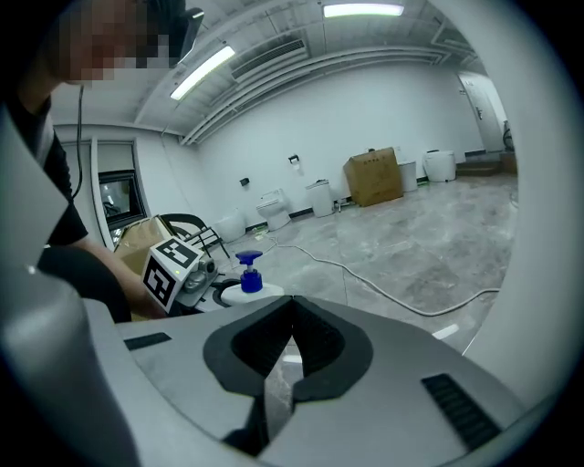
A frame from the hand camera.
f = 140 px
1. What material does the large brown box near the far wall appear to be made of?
It appears to be made of cardboard.
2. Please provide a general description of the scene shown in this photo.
The photo shows a wide, distorted view of a white-walled room with a glossy grey floor, ceiling lights and exposed pipes. Several white fixtures, including a toilet, and a large brown box stand along the far wall. A person in dark clothing is on the left near a device bearing black-and-white square markers, and a blue pump top is visible beyond the gripper.
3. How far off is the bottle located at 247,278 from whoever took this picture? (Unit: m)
It's about 0.18 metres away.
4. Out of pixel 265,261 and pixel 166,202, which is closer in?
Pixel 265,261 is in front.
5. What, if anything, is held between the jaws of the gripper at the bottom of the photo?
Nothing appears to be held.
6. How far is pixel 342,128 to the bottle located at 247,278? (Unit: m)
Straight line: 2.86 metres.
